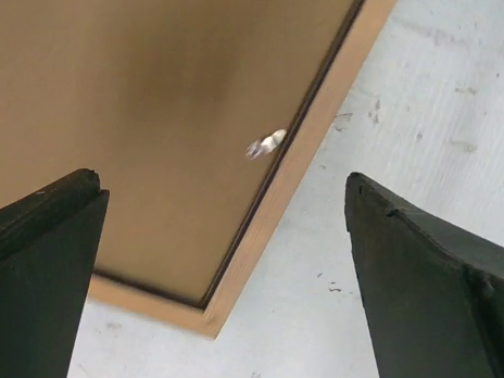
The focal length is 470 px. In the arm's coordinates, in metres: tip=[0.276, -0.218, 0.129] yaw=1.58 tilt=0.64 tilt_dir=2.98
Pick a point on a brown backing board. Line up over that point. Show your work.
Brown backing board: pixel (200, 319)
Where the gripper would land: (204, 102)
Error right in the picture ~ -0.005 m
Error up in the picture ~ -0.140 m
Picture right, in the arm's axes = (cos(yaw), sin(yaw)) = (cos(1.58), sin(1.58)) = (-0.009, 1.000)
Picture up, in the arm's axes = (-sin(yaw), cos(yaw)) = (-1.000, -0.009)
Move = error right * picture right + error up * picture up = -0.005 * (-0.009, 1.000) + (-0.140) * (-1.000, -0.009) = (0.140, -0.004) m
New position = tip + move = (0.276, -0.218) + (0.140, -0.004) = (0.416, -0.222) m
Length of the move = sqrt(0.140**2 + (-0.004)**2) = 0.140 m
Lined up before moving (within 0.02 m)? 0.140 >= 0.02, so no
